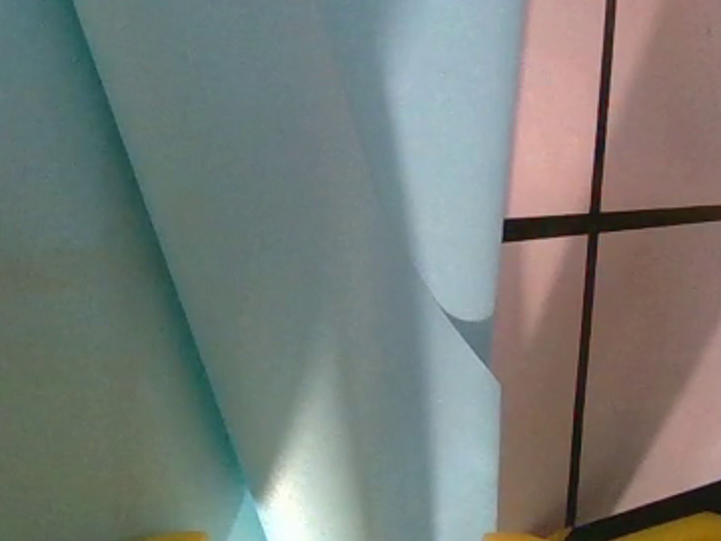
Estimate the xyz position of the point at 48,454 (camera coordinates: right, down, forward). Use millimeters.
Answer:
(-32, 19, 80)

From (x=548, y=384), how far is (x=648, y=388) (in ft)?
0.143

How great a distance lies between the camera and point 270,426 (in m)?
0.098

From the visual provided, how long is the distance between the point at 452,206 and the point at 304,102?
0.116 feet

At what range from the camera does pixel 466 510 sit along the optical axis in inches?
5.16

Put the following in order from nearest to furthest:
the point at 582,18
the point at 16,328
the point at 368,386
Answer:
the point at 16,328 → the point at 368,386 → the point at 582,18

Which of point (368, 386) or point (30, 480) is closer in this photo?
point (30, 480)

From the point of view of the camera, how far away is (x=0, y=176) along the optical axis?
2.88 inches

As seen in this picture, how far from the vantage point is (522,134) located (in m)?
0.133

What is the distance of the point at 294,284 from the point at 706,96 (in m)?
0.129

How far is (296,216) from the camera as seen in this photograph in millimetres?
96

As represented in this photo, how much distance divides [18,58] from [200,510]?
55mm

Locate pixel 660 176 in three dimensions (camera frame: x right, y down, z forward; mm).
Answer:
(64, -20, 172)

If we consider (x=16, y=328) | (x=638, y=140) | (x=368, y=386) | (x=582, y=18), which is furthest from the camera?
(x=638, y=140)

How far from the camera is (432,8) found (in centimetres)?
11.3

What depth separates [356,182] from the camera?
103 mm

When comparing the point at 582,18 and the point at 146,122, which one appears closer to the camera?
the point at 146,122

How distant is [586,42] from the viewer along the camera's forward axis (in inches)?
5.65

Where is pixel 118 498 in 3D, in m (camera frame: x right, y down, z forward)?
(-0.027, 0.025, 0.086)

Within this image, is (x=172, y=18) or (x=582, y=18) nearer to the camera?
(x=172, y=18)

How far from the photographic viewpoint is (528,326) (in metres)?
0.142

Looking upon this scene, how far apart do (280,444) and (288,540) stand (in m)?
0.014

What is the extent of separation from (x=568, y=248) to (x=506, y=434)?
3.6 cm
